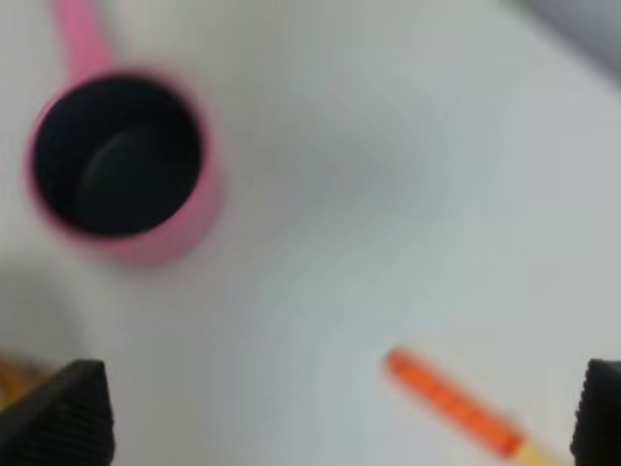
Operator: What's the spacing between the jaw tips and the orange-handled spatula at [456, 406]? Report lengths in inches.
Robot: Around 8.4 inches
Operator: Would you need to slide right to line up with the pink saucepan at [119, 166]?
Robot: No
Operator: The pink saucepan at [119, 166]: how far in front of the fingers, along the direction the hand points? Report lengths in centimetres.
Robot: Around 23.8 centimetres
